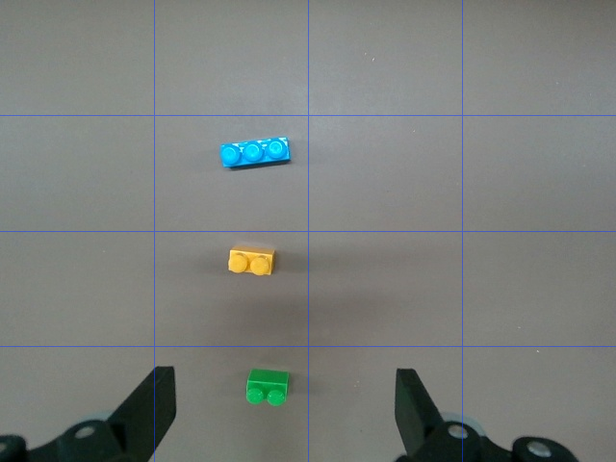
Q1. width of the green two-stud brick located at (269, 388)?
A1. ~4.7 cm

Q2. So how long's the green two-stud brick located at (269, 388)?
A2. ~6.5 cm

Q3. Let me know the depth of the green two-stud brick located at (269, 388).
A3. ~57.4 cm

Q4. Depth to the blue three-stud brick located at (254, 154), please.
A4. ~51.1 cm

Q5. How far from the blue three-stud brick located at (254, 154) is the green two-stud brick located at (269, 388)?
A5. ~35.3 cm

